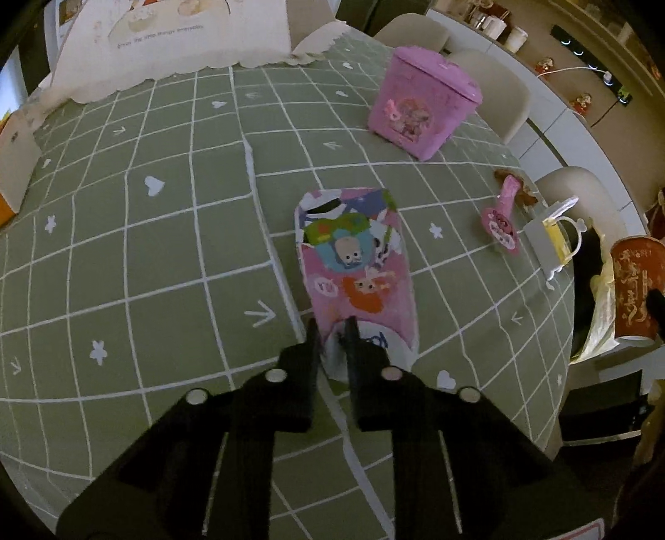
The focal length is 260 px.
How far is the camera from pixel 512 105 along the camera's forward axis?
574 mm

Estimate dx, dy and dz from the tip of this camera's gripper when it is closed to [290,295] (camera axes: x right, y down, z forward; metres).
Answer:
(-0.021, -0.019, 0.003)

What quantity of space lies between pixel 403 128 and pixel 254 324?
197 mm

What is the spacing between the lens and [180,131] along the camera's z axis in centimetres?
16.0

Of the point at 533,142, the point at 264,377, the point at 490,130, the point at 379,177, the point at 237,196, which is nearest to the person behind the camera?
the point at 264,377

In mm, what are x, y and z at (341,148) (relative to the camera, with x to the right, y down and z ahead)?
(9, -96, 194)

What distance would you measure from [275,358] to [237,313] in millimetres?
30

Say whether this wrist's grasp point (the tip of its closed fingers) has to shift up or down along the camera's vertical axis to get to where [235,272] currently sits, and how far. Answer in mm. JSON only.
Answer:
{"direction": "up", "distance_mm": 31}

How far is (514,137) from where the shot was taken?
749 millimetres

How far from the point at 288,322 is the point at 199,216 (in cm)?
8.2

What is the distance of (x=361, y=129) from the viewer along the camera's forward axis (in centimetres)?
21.5

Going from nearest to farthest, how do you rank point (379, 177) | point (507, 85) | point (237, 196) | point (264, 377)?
point (264, 377) < point (237, 196) < point (379, 177) < point (507, 85)

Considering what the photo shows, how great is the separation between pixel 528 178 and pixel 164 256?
19.14 inches

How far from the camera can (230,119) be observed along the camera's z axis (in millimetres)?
178

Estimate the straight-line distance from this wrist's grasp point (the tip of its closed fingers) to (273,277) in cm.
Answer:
4.1

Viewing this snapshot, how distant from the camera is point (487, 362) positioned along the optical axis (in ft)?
0.487

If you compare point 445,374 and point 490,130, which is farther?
point 490,130

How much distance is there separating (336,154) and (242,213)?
3.59 inches

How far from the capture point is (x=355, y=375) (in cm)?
7.6

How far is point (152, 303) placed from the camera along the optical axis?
0.110 metres

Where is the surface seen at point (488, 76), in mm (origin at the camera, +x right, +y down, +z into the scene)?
(568, -678, 590)

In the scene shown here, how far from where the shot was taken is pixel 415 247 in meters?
0.170

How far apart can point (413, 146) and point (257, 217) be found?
0.156 meters

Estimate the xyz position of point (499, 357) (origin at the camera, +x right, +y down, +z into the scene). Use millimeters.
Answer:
(129, 70, 153)

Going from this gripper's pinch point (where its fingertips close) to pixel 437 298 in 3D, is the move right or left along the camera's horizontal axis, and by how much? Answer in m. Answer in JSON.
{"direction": "right", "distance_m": 0.071}

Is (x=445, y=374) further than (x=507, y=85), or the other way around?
(x=507, y=85)

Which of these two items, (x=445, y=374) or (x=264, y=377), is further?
(x=445, y=374)
